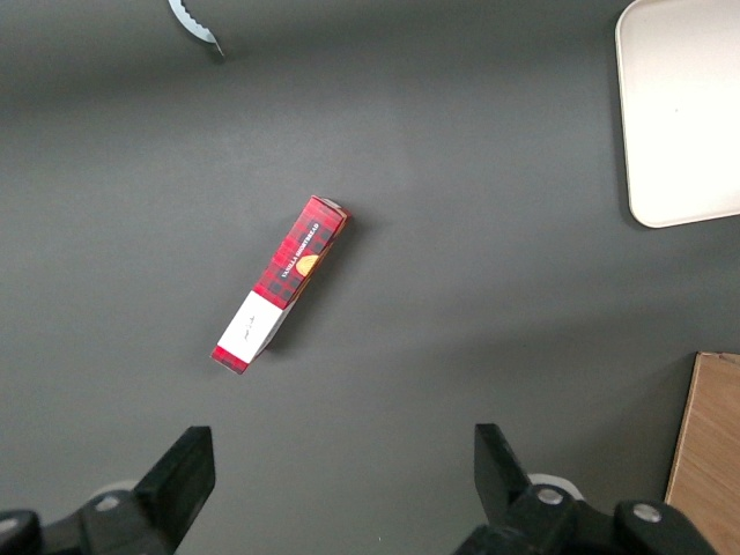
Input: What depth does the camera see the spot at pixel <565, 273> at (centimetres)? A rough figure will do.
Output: 54cm.
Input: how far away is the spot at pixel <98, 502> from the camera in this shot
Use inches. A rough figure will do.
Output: 4in.
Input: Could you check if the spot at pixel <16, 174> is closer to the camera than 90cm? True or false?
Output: True.
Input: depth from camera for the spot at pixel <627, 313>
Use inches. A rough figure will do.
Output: 22in.
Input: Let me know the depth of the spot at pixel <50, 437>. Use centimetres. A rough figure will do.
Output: 59cm.
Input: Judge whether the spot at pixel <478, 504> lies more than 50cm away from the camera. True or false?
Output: True.
